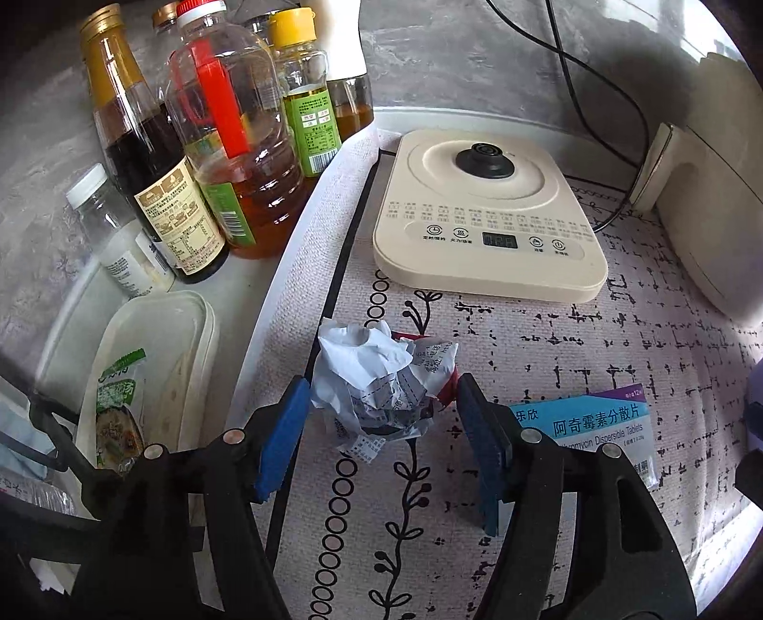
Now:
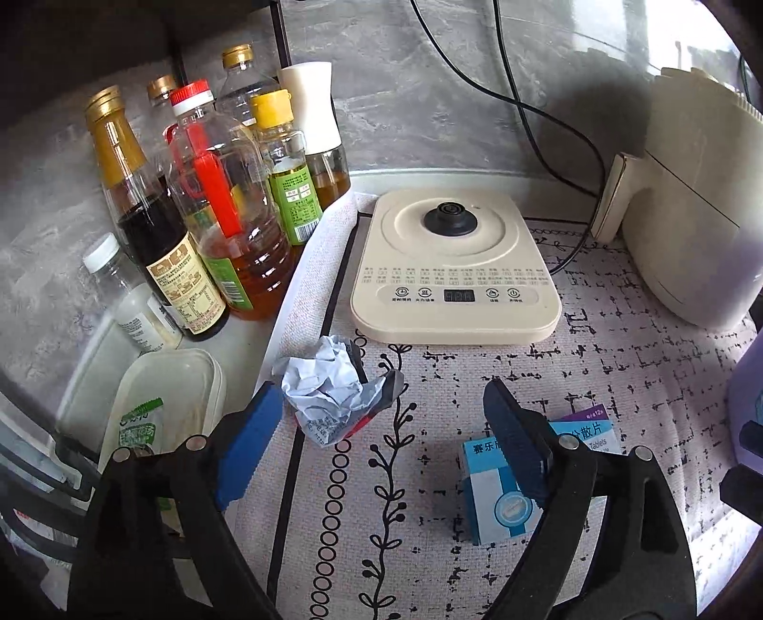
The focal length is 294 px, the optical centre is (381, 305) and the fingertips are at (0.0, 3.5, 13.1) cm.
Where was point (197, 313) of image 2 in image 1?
[191, 249]
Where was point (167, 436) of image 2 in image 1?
[149, 395]
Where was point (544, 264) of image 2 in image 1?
[587, 221]
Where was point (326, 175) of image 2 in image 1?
[348, 106]
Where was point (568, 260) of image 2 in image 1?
[606, 223]
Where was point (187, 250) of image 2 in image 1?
[182, 176]
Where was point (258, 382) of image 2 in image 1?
[256, 332]
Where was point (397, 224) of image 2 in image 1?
[426, 160]
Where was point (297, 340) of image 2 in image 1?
[306, 280]
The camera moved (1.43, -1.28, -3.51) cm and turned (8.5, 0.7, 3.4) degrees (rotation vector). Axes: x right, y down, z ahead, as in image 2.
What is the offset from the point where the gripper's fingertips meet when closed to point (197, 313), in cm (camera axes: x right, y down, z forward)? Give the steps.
Match in image 1: (191, 249)
Lens distortion: too large to triangulate
Depth ≈ 23.1 cm
Right of the camera ≈ -16.8 cm
Down from the camera ≈ 0.7 cm
Offset = (right, down, depth) − fingertips = (-16.8, 0.7, 23.1) − (0.0, 3.5, 13.1) = (-16.8, -2.8, 10.0) cm
Between the fingers? no
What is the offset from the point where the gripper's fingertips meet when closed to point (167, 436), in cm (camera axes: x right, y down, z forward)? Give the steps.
Match in image 1: (149, 395)
Lens distortion: too large to triangulate
Depth ≈ 16.3 cm
Right of the camera ≈ -16.3 cm
Down from the camera ≈ 10.0 cm
Offset = (right, down, depth) − fingertips = (-16.3, 10.0, 16.3) − (0.0, 3.5, 13.1) = (-16.3, 6.5, 3.2) cm
Between the fingers? no
